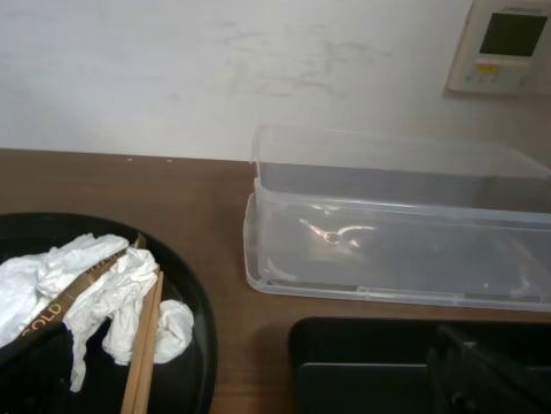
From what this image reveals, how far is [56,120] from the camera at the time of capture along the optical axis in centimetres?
56.6

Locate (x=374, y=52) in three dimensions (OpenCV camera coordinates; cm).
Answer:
(15.1, -23.6, 57.8)

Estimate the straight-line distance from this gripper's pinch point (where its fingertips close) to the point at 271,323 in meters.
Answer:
0.240

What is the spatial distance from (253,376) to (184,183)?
32.9 cm

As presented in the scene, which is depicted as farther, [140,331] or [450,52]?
[450,52]

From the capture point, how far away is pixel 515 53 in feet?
1.991

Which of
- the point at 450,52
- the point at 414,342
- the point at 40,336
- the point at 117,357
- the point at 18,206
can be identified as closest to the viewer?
the point at 40,336

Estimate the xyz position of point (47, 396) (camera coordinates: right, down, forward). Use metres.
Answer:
(-0.052, 0.043, 0.081)

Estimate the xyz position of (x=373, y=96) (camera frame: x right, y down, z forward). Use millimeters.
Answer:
(157, -178, 611)

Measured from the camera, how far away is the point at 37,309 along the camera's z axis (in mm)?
278

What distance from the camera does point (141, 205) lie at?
1.553 ft

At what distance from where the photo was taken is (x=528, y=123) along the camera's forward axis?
670mm

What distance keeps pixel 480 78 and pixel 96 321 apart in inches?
25.60

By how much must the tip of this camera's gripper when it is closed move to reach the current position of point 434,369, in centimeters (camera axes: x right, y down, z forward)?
(4.7, 0.6, 0.1)

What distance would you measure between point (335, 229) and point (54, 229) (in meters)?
0.293

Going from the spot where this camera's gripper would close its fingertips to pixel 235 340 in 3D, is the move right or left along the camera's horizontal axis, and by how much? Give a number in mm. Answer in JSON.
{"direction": "left", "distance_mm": 26}

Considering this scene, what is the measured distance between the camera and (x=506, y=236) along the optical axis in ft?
1.093

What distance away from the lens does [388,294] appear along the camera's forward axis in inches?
14.47

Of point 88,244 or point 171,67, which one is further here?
point 171,67

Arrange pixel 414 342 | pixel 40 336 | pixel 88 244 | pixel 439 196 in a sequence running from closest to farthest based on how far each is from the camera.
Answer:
pixel 40 336 < pixel 414 342 < pixel 88 244 < pixel 439 196

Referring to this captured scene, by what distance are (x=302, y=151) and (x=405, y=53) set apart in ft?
0.860

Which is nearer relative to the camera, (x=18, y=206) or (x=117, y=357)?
(x=117, y=357)

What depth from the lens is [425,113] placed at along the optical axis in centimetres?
63.7

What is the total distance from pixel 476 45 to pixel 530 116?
0.173m

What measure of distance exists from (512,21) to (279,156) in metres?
0.427

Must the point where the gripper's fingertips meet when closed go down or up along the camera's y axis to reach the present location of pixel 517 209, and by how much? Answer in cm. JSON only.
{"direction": "up", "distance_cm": 3.1}

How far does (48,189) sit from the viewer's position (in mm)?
482
